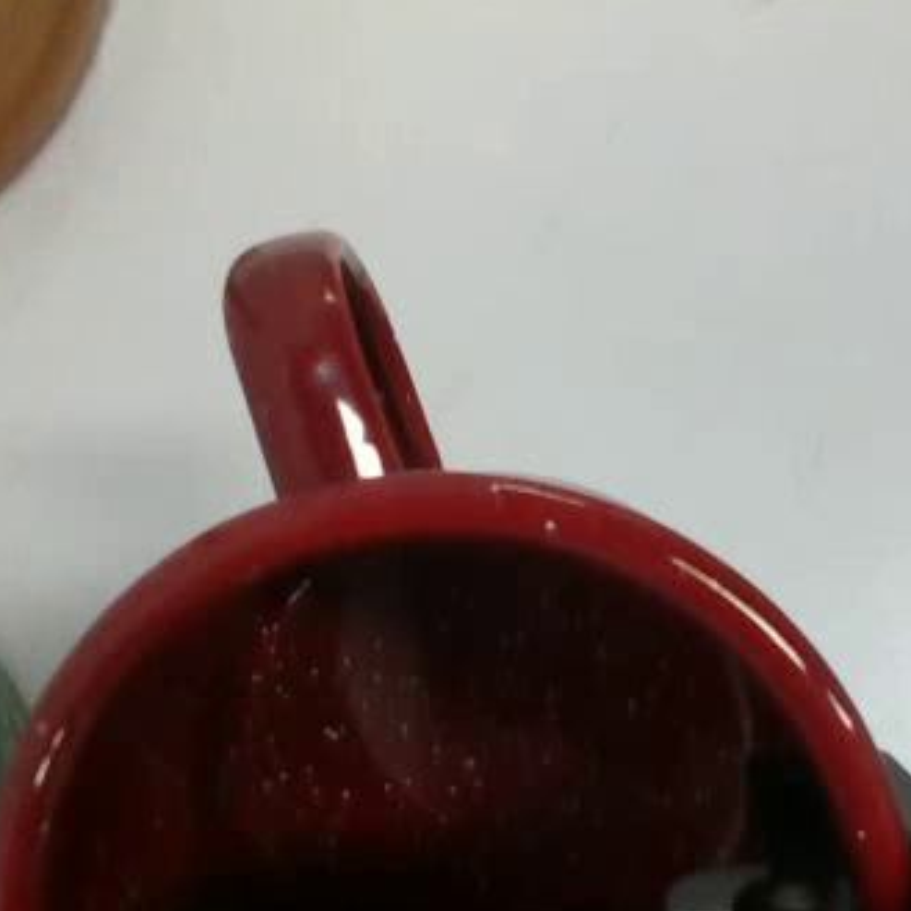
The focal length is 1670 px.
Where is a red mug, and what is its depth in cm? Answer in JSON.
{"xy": [425, 721], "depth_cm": 22.8}
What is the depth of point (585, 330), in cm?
37.0
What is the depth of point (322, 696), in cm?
22.5
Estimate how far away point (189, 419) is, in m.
0.368
